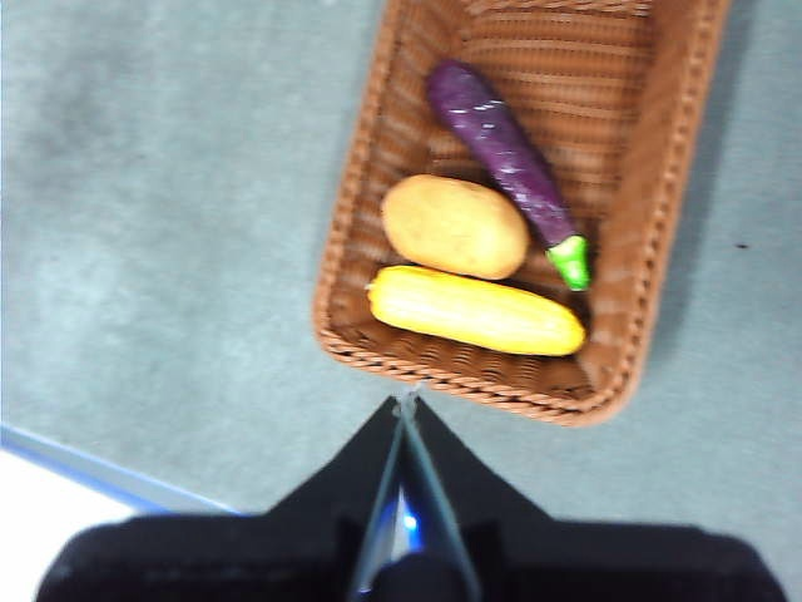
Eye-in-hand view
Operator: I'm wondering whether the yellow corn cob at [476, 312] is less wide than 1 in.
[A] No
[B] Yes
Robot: [A]
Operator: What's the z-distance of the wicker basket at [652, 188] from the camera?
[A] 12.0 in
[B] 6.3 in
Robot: [A]
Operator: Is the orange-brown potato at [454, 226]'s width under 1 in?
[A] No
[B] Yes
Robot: [A]
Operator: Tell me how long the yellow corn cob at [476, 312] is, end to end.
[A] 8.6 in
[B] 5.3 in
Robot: [B]
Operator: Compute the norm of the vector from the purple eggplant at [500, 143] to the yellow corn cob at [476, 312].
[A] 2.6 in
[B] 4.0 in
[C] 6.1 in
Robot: [B]
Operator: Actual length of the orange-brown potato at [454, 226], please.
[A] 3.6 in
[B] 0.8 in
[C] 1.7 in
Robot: [A]
